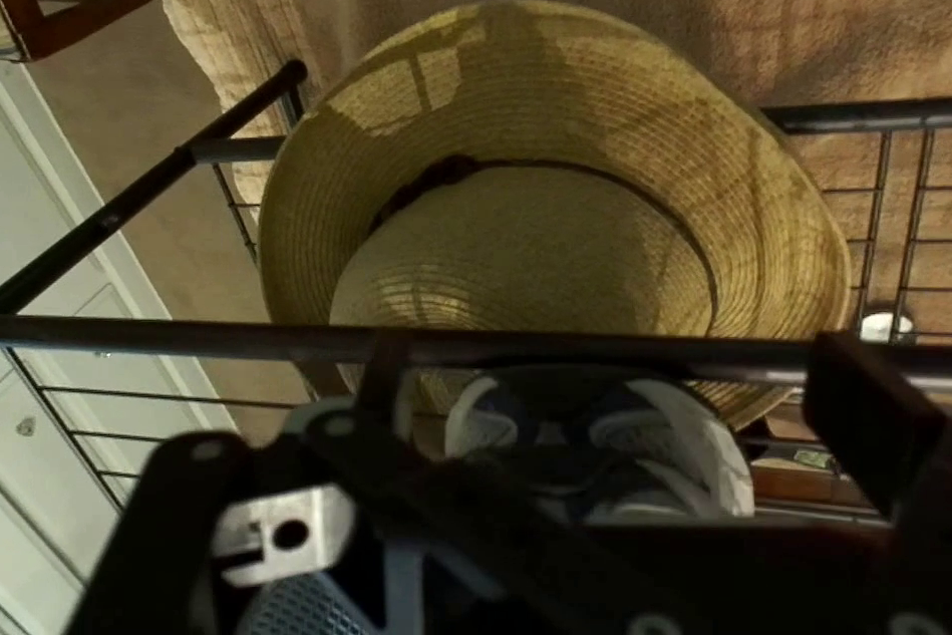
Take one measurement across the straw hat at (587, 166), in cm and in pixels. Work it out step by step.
True span: about 26.0 cm
Endpoints: (278, 157), (805, 174)
Apparent span = sqrt((805 - 278)^2 + (174 - 157)^2) = 527 px
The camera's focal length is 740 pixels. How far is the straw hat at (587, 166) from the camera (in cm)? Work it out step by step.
Depth = focal length * true span / apparent span = 740 * 26.0 / 527 = 36.5 cm
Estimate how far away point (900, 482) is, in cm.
12.7
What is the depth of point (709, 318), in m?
0.369
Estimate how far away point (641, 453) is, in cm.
19.4
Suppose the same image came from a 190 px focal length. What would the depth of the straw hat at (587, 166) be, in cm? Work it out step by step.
Depth = focal length * true span / apparent span = 190 * 26.0 / 527 = 9.4 cm
